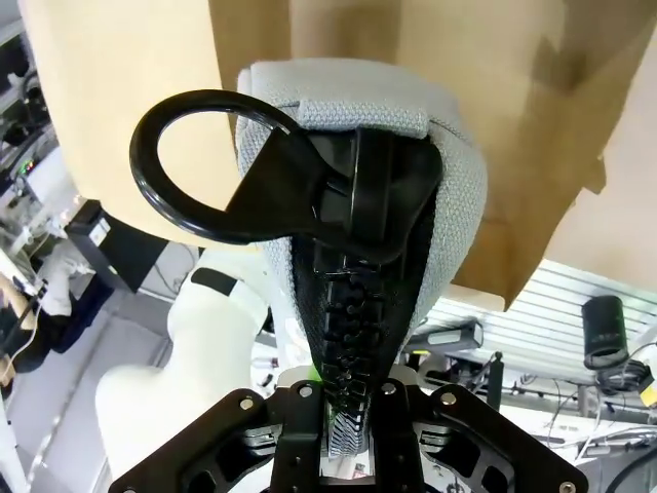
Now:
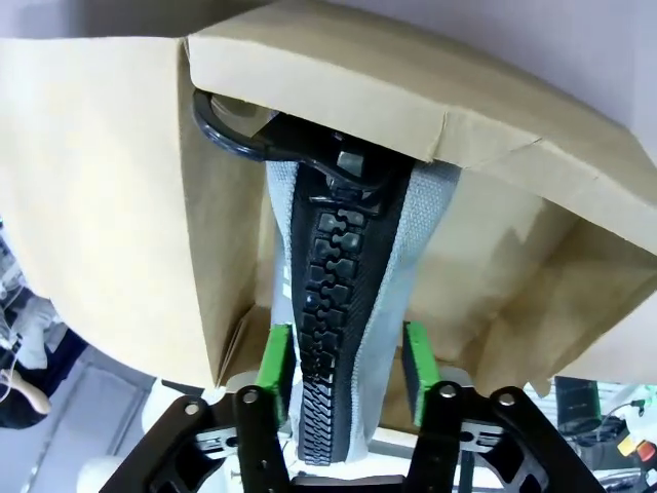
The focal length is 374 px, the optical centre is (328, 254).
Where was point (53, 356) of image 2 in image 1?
[78, 304]
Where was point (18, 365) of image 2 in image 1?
[43, 311]
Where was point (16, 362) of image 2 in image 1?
[41, 308]
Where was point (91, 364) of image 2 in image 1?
[116, 313]
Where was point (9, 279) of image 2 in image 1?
[36, 226]
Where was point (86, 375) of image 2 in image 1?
[111, 324]
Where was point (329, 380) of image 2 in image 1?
moved
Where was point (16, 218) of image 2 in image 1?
[64, 78]
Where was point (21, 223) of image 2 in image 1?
[68, 82]
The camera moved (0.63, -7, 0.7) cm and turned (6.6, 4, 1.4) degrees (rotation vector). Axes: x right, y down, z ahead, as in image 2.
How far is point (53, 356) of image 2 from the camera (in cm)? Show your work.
In image 1: (78, 304)
Lens distortion: too large to triangulate
Depth by eye: about 199.2 cm
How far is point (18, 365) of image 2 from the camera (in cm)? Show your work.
In image 1: (43, 311)
Lens distortion: too large to triangulate
Depth by eye: about 162.3 cm
